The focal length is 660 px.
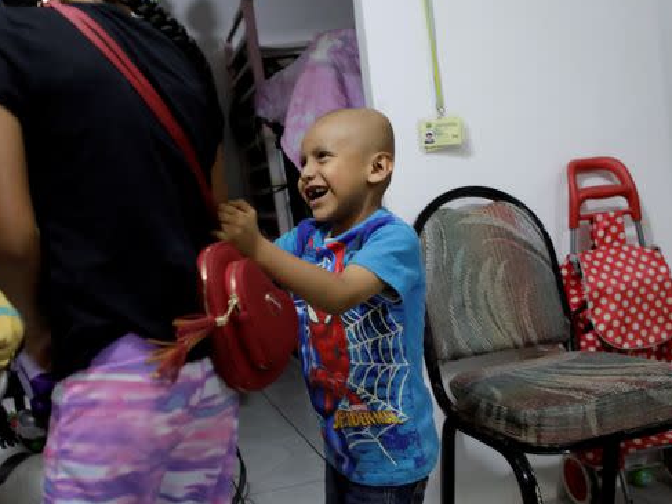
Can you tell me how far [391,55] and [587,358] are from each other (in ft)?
2.94

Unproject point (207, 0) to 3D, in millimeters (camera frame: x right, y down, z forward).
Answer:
(-903, -1762, 4568)

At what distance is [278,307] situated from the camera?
0.82m

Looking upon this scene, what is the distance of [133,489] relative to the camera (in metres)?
0.72

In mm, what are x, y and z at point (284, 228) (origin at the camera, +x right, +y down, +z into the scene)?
(-262, -119, 3344)

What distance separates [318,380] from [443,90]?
3.21 feet

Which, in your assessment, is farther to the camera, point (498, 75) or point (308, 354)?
point (498, 75)

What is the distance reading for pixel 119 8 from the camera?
77 centimetres

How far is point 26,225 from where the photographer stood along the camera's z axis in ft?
2.20

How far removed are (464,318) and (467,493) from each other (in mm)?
557

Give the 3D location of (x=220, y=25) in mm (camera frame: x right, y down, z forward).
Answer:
(-819, -1592, 4591)

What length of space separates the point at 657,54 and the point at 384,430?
4.94 ft

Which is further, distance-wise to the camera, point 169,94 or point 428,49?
point 428,49

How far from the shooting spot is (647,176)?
2.02 metres

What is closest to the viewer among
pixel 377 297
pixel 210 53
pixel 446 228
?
pixel 377 297

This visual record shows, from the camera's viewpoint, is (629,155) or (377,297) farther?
(629,155)

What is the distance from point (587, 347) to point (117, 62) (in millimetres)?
1559

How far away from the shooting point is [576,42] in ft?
6.41

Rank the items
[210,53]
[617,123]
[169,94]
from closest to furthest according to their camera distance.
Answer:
[169,94] → [617,123] → [210,53]

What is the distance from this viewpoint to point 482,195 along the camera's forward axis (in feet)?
5.82

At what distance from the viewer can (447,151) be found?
1832 millimetres

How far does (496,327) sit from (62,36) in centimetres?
128

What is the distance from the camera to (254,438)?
274cm
